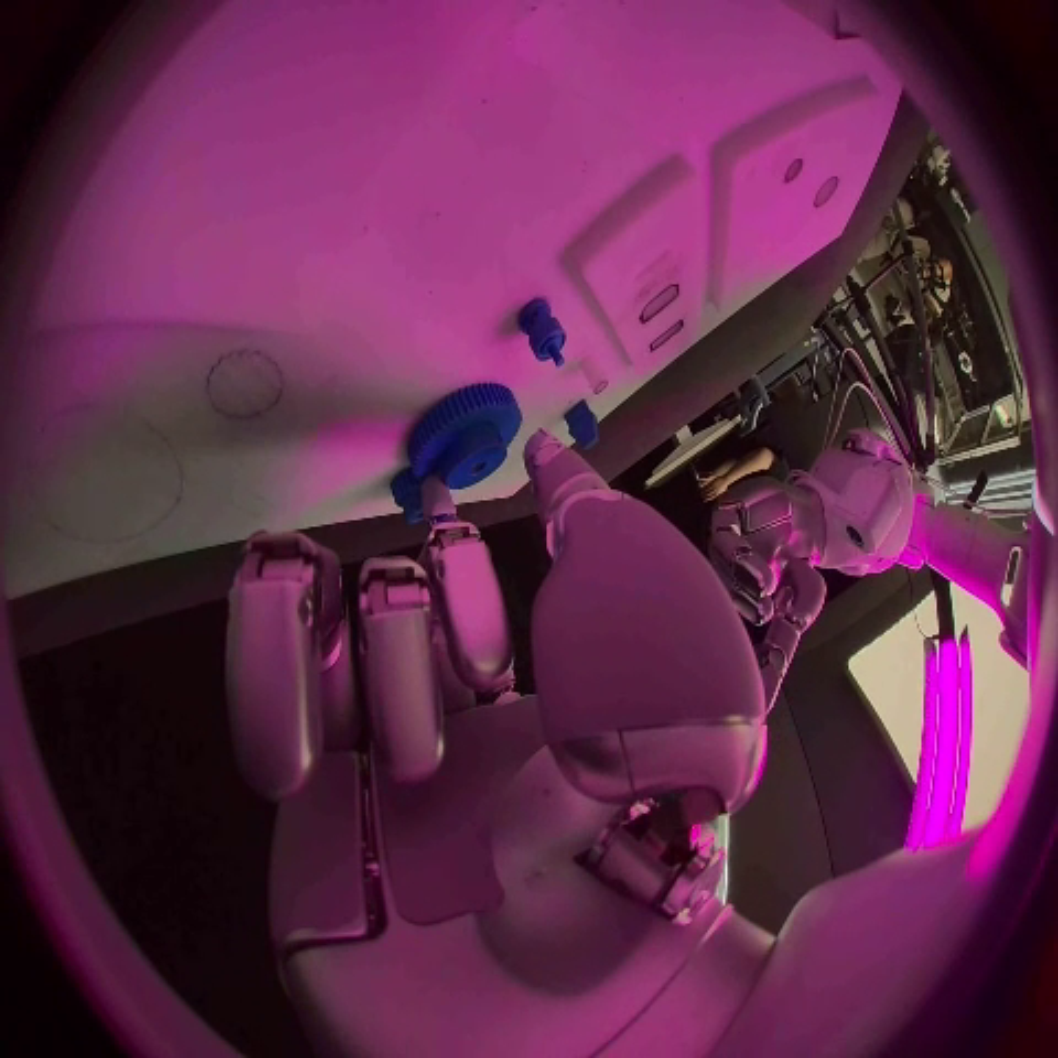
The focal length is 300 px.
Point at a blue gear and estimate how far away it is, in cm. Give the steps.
Location: (463, 435)
Opposite edges: (415, 477), (515, 397)
Apparent size = sqrt((515 - 415)^2 + (477 - 397)^2) = 128 px
True size: about 5.6 cm
Distance from the camera = focal length * true size / apparent size = 300 * 5.6 / 128 = 13.1 cm
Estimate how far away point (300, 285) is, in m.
0.05
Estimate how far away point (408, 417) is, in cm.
11.9
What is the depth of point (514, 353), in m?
0.12
